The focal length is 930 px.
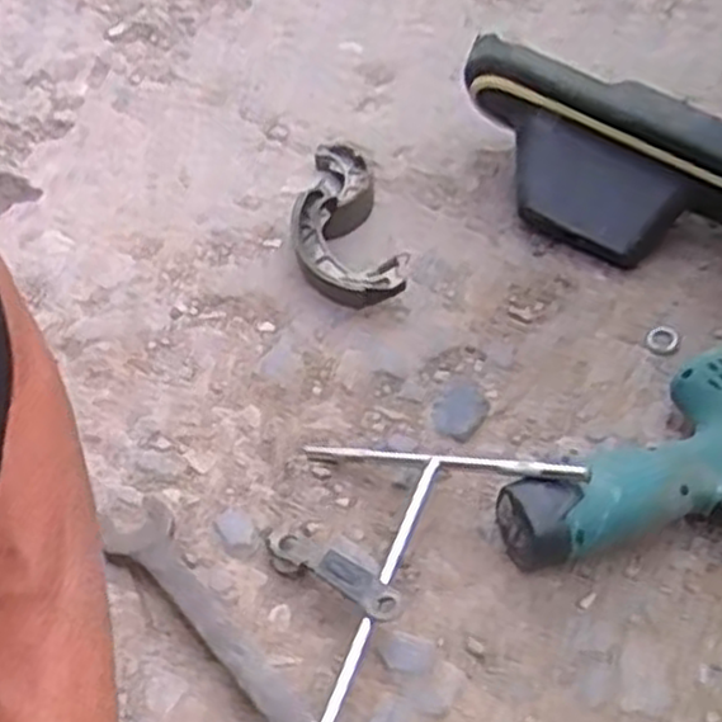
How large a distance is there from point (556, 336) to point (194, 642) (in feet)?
1.14

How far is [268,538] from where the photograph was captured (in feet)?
1.78

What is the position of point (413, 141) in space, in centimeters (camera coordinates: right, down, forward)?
(4.3, -18.1, 83.5)

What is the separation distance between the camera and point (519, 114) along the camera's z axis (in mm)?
778

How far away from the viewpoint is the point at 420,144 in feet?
2.73

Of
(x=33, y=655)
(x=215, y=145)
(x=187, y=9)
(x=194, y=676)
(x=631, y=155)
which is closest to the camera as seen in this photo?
(x=33, y=655)

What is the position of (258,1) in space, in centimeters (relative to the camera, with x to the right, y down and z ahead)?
(-10.5, -35.1, 100.1)

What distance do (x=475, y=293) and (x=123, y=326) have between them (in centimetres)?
25.6

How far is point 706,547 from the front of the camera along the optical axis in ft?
1.86

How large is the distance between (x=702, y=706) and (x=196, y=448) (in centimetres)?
33.8

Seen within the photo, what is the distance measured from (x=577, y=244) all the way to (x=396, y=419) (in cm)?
22.4

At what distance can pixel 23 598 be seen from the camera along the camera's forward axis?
30.5 centimetres

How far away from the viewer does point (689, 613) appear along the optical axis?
1.741 feet

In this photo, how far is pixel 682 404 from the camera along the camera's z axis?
1.983 ft

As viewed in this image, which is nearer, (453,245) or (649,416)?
(649,416)

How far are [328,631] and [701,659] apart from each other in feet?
0.69

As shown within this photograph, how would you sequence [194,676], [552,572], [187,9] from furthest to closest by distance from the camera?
[187,9]
[552,572]
[194,676]

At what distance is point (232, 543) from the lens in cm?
54.6

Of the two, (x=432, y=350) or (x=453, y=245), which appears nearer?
(x=432, y=350)

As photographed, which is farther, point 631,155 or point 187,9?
point 187,9

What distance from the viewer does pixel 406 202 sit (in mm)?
782

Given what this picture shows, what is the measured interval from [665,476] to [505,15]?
682mm

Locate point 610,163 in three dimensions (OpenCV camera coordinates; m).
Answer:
(0.185, -0.142, 0.734)
